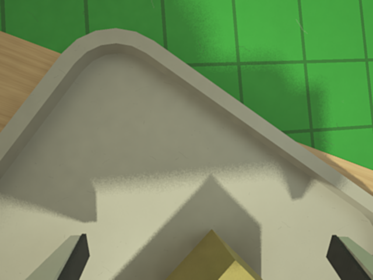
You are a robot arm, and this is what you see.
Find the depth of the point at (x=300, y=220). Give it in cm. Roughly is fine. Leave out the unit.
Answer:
12
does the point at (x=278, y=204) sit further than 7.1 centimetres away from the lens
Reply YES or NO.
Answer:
YES.
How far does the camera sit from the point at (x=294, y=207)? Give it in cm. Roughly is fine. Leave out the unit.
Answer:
12
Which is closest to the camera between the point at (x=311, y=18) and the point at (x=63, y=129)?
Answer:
point at (x=63, y=129)
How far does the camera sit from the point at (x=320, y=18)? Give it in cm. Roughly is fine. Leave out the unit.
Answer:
14
